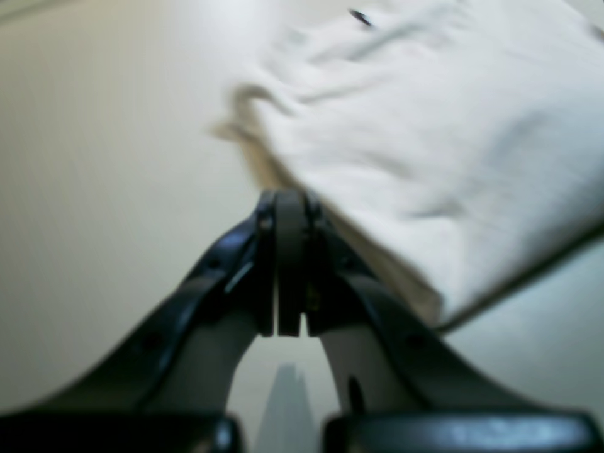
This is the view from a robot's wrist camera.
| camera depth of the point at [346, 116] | 234 millimetres. |
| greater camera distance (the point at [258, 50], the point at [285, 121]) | The point at [258, 50]. |
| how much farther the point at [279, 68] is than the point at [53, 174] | 43 millimetres. |
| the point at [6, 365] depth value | 161 millimetres. |
